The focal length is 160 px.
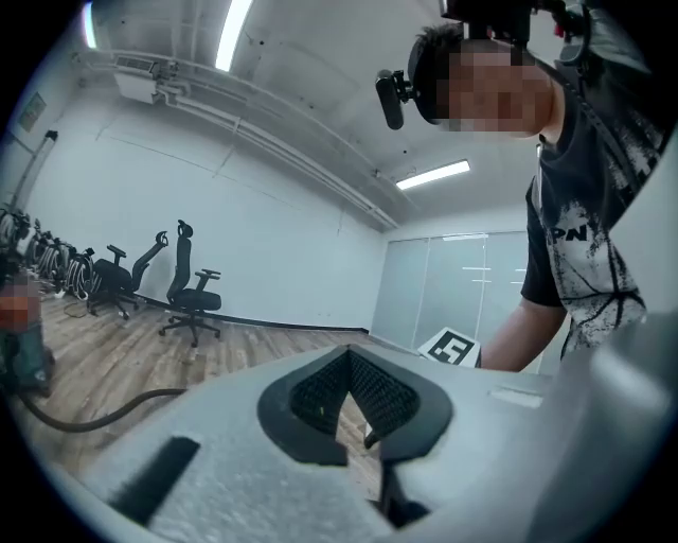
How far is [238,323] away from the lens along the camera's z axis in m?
2.145

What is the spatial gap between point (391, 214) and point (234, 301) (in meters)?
3.974

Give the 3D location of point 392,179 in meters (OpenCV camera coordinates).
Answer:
(1.142, -2.055, 3.358)

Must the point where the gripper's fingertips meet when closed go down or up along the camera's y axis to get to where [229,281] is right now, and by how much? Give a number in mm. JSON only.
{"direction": "down", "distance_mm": 142}

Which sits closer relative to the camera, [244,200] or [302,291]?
[244,200]

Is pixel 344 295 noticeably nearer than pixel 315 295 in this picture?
No

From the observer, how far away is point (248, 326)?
2.200 meters

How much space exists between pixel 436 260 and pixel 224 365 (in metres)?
3.540

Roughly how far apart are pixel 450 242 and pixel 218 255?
3.979 meters

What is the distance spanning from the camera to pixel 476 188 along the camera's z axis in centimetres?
245.5

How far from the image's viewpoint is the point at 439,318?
258.2 centimetres

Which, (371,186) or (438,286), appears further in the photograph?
(371,186)

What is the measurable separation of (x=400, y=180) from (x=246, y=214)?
2570mm

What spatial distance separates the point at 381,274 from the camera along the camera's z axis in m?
3.908

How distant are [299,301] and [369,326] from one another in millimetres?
1912

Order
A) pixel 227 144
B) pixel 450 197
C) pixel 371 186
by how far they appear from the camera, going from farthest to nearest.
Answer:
pixel 371 186
pixel 450 197
pixel 227 144

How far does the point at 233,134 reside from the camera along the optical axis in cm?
193.5

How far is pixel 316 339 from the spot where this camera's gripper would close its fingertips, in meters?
2.663

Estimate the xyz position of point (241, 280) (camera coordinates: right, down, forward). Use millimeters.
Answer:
(-1558, 184, 2210)

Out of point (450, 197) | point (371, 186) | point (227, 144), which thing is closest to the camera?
point (227, 144)

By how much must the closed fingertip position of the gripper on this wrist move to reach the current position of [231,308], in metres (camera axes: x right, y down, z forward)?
(-1.703, 0.549, 2.010)

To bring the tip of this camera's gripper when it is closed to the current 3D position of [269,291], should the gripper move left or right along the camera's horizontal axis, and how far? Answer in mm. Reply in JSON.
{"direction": "left", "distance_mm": 1214}

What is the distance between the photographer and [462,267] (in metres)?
2.481

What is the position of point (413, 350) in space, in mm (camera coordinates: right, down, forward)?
(1363, 1587, 2764)

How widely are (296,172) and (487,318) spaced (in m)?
4.163

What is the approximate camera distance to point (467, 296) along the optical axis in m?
2.296

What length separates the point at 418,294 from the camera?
3.013 meters
